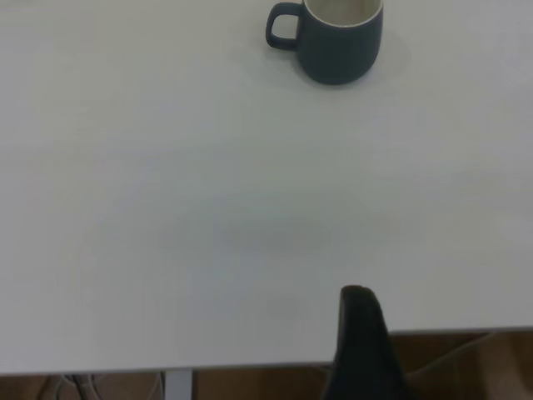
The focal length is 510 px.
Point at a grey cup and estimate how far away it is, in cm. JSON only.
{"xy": [336, 42], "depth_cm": 50.8}
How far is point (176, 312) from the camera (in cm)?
46.6
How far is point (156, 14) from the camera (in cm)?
62.8
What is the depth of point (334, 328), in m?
0.458
